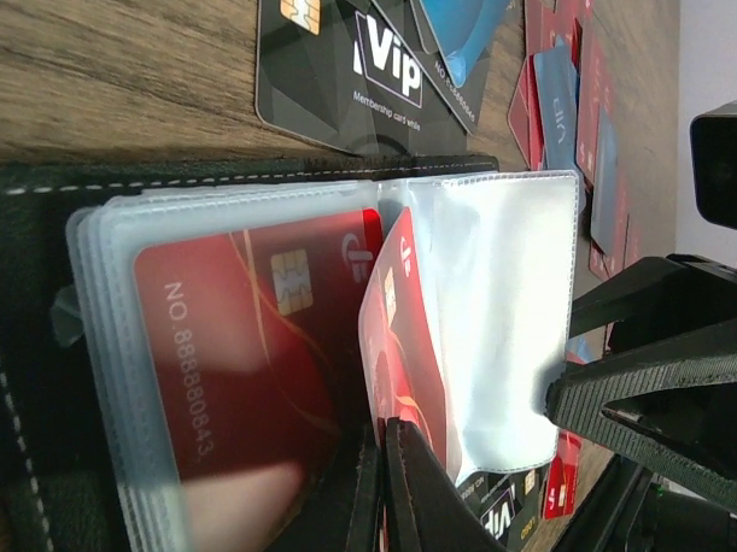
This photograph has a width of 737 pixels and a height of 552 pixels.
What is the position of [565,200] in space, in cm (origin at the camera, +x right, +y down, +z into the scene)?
(5.4, -2.1, 12.8)

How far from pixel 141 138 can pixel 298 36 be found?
0.043 m

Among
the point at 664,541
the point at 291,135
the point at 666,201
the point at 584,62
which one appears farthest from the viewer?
the point at 666,201

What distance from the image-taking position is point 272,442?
3.28 inches

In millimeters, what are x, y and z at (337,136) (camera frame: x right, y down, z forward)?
(-7, -32, 110)

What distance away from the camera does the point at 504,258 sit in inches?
5.16

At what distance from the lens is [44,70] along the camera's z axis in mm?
65

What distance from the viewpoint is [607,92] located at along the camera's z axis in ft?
1.000

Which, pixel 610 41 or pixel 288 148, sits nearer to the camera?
pixel 288 148

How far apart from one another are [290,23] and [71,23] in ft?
0.141

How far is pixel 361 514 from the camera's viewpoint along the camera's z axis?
0.201 feet

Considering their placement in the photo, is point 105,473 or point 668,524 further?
point 668,524

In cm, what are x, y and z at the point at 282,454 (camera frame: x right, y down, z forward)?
(-1.5, 3.2, 8.5)

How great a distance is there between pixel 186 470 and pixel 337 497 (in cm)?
2.5

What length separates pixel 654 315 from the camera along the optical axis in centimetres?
18.4

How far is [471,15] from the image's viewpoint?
15.4cm

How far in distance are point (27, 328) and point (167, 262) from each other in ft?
0.062

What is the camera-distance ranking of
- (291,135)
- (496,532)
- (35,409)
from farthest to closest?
(496,532) > (291,135) > (35,409)

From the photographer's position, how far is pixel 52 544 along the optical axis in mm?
64

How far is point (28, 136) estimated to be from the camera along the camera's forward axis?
0.064 m

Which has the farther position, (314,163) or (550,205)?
(550,205)

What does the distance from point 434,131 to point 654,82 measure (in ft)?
1.421

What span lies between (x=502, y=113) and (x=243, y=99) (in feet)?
0.400
